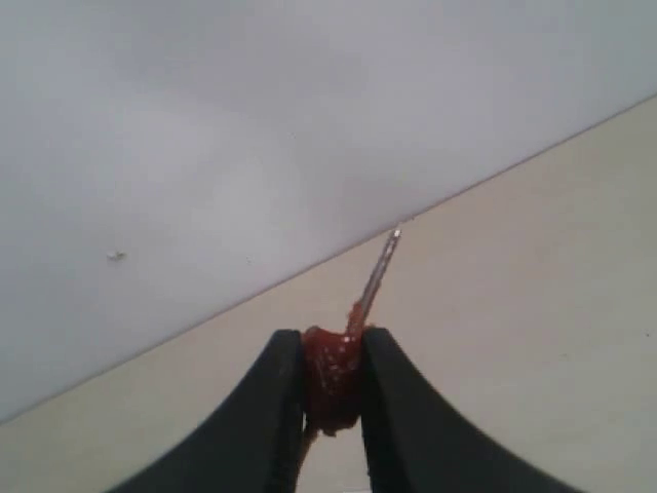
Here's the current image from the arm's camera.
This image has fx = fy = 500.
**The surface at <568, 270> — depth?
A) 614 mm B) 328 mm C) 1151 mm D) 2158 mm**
B) 328 mm

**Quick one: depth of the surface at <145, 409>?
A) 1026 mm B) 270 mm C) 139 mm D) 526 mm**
D) 526 mm

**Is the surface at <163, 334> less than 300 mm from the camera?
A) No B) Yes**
A) No

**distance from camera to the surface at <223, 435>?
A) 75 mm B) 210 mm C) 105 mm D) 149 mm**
A) 75 mm

